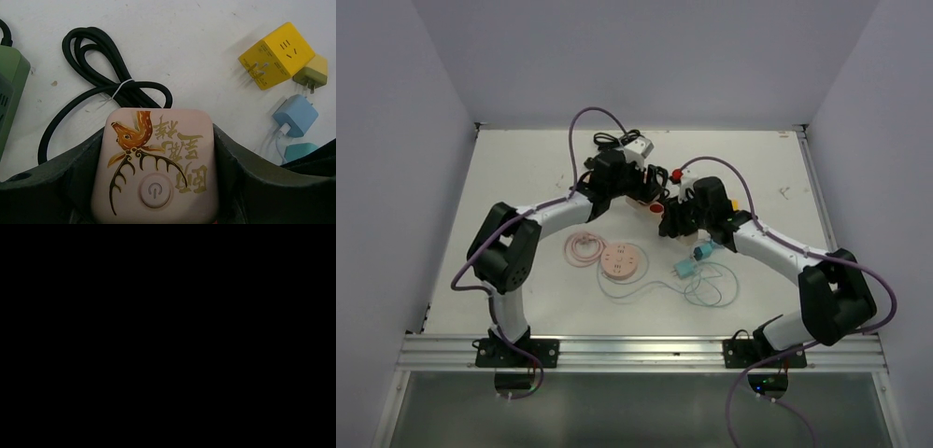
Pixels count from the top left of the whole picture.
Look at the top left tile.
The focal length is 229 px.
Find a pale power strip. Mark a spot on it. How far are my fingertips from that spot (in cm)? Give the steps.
Where the fingertips would meet: pixel (161, 127), depth: about 14.8 cm
Pale power strip: pixel (158, 143), depth: about 10.2 cm
Ahead = object depth - fingertip depth = 10.2 - 14.8 = -4.6 cm
Right of the fingertips: about 0.1 cm
Down from the fingertips: about 0.0 cm
Straight-line distance = sqrt(ahead^2 + right^2 + down^2) = sqrt((-4.6)^2 + 0.1^2 + 0.0^2) = 4.6 cm
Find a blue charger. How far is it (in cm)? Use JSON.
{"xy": [296, 115], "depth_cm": 29.5}
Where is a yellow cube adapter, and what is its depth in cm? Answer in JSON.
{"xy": [278, 55], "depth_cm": 27.3}
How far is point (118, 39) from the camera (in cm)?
28.7
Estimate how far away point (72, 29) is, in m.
0.26
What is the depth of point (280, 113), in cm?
30.2
